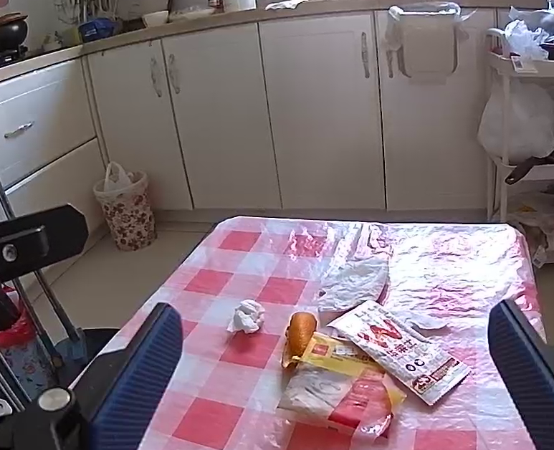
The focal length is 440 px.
foreground pick, point (488, 383) vs point (363, 161): Point (488, 383).
point (307, 56) distance from point (306, 393): 1.13 m.
point (306, 393) observed depth: 0.38 m.
distance between point (363, 161) and point (550, 24): 0.73 m.
camera distance point (100, 122) minus point (550, 24): 0.76 m.
depth to point (307, 56): 1.29 m.
viewer distance to point (16, 66): 1.20 m.
